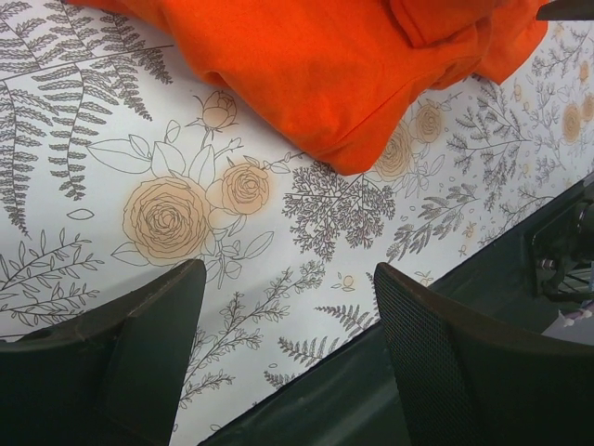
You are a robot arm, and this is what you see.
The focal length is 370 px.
Say the depth of the spot at 497,204.
About 309 millimetres.
What's the z-distance of the spot at 171,219 from the camera?
About 168 millimetres.
How far do you reckon the spot at 497,204 is from the spot at 171,219?
About 272 millimetres.
I'd like to know which is nearer the camera: the spot at 225,199 or the spot at 508,109.
The spot at 225,199.
